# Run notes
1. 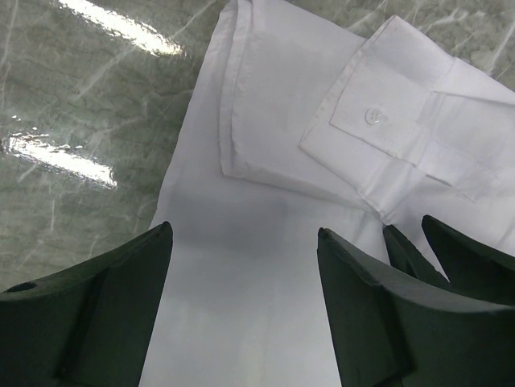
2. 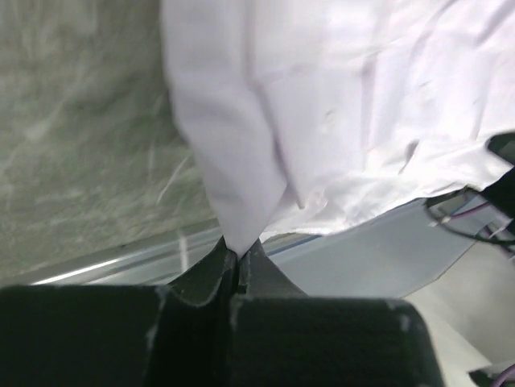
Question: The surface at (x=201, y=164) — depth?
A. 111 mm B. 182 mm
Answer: B

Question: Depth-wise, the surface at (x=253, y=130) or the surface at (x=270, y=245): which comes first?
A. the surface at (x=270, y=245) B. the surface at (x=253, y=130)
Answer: B

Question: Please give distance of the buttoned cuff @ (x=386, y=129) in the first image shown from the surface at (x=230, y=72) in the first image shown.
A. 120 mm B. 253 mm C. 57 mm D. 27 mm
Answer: A

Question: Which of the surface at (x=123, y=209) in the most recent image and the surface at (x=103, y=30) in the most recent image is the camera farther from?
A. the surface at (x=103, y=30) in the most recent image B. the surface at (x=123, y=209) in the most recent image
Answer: B

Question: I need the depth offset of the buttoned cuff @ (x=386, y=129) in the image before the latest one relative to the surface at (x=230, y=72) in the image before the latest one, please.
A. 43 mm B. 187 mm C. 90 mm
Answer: A

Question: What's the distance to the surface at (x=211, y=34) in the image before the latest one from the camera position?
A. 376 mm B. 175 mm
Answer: B

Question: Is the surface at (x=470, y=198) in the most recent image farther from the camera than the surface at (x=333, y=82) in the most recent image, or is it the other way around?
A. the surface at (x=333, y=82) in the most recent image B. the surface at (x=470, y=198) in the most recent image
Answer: B

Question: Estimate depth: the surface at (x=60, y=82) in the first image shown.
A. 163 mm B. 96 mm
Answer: A

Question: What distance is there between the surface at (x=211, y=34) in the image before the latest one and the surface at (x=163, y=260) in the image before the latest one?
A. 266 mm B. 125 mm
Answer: B

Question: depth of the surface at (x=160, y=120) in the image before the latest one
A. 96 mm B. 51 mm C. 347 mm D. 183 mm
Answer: D

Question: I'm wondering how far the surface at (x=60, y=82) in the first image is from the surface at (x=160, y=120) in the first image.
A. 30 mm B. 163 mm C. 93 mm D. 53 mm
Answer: D

